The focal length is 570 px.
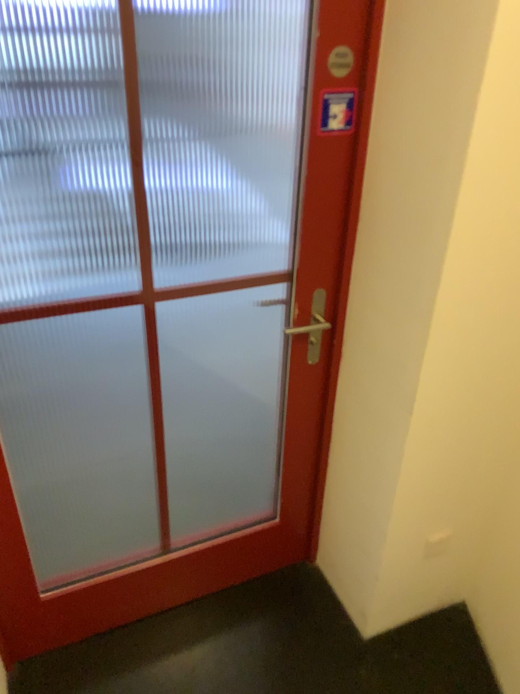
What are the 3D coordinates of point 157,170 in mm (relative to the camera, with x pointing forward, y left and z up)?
(2662, 479, 792)

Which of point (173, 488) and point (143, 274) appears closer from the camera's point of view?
point (143, 274)

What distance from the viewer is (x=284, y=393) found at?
5.49 ft

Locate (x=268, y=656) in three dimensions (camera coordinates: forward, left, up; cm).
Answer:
(170, -3, -95)

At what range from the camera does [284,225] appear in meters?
2.23

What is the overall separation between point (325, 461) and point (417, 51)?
1.16 m

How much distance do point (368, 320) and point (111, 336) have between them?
2.16 meters

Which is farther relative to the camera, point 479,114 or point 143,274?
point 143,274

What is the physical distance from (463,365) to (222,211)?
4.90ft

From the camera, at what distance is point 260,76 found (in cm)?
203

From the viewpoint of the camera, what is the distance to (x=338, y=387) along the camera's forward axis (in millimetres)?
1629

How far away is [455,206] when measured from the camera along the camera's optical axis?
1078 mm

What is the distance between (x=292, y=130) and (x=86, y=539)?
5.38 feet

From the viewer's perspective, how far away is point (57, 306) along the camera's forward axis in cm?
136

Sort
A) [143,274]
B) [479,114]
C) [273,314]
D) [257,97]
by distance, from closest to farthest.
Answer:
[479,114]
[143,274]
[257,97]
[273,314]

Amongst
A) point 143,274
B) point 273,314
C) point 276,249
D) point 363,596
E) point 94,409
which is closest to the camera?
point 143,274

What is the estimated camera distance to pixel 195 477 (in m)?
2.38

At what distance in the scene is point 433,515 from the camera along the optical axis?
1.58 metres

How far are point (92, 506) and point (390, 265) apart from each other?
156 cm

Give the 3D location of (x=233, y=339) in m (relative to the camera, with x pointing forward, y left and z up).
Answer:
(2.77, 0.13, 0.00)

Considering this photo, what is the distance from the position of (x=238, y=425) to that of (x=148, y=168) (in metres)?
1.28

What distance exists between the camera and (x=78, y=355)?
308cm

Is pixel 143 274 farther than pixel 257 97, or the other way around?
pixel 257 97
